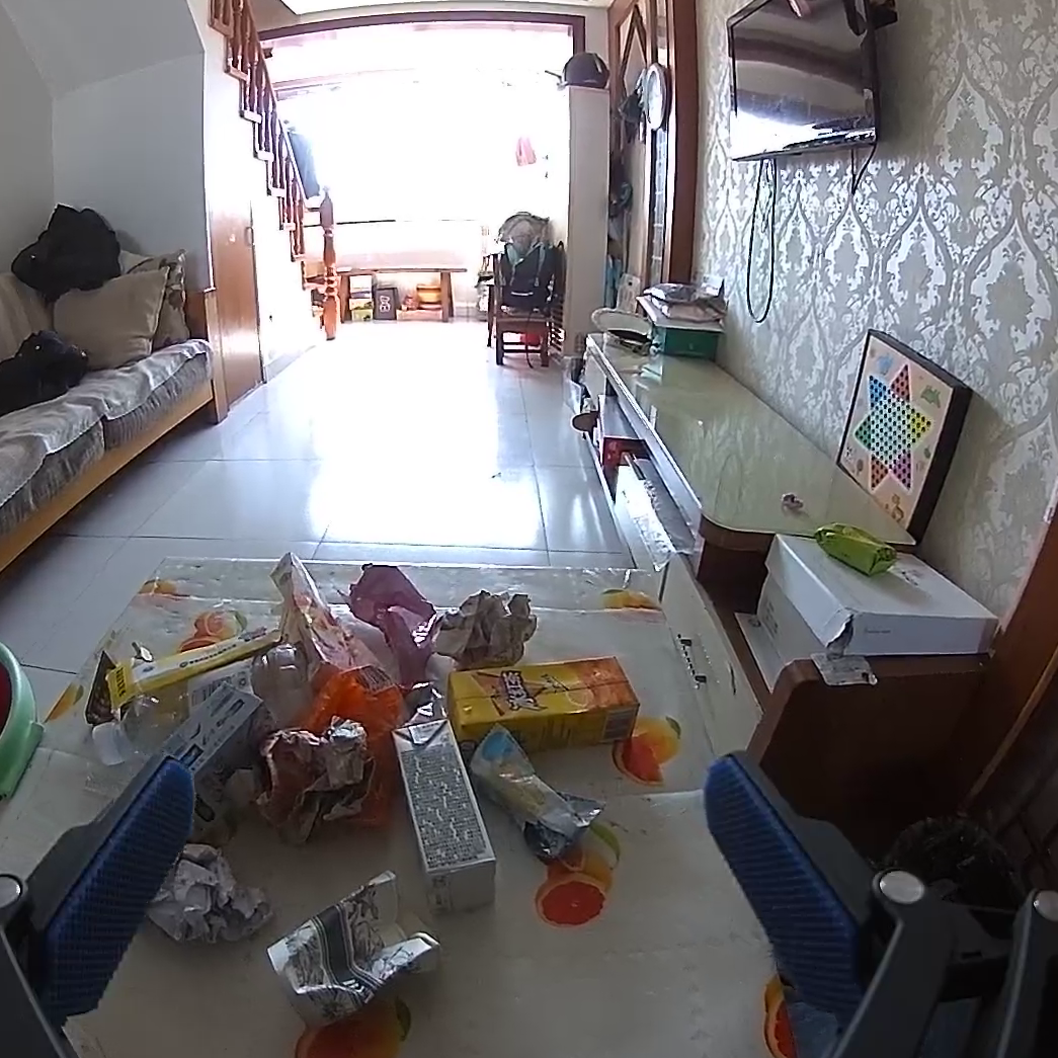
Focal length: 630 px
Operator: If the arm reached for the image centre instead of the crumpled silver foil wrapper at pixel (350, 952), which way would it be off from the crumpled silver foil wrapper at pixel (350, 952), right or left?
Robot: Right
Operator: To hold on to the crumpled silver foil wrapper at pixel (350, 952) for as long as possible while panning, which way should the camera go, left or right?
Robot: Left
